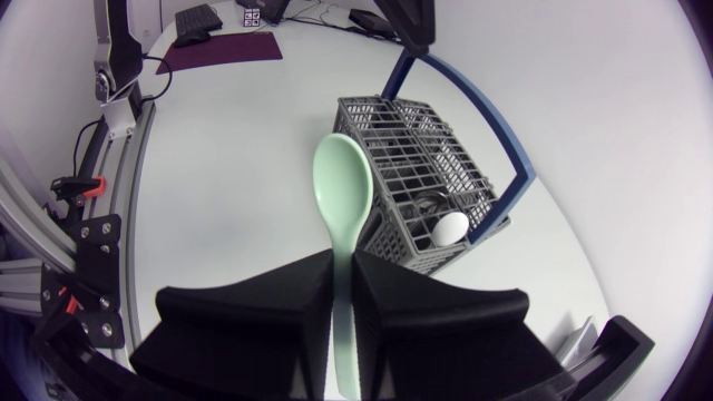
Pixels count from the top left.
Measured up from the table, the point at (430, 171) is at 0.121 meters.
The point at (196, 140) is 0.000 meters above the table.
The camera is 0.288 meters above the table.
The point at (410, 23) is 0.265 meters above the table.
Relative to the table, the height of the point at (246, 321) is 0.240 meters.
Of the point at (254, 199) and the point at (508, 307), the point at (254, 199) is lower.
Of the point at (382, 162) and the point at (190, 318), the point at (190, 318) is higher.
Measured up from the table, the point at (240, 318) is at 0.240 meters.
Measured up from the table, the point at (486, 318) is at 0.252 meters.
